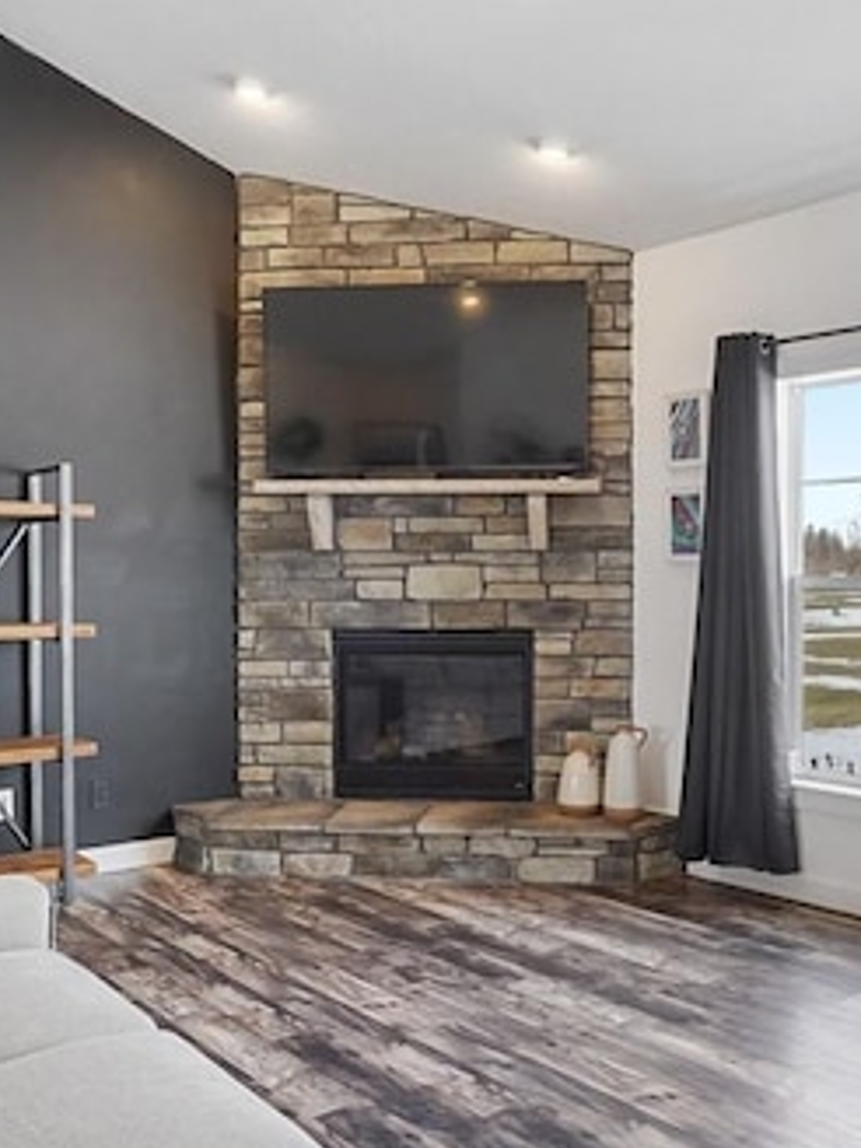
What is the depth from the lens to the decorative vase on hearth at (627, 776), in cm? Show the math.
Opposite edges: (625, 726), (623, 817)
Physical size across the line of sight: about 37.2 cm
Size in pixels = sqrt((625 - 623)^2 + (817 - 726)^2) = 91 px
Focal length: about 1240 px
Depth = focal length * physical size / size in pixels = 1240 * 37.2 / 91 = 506.9 cm
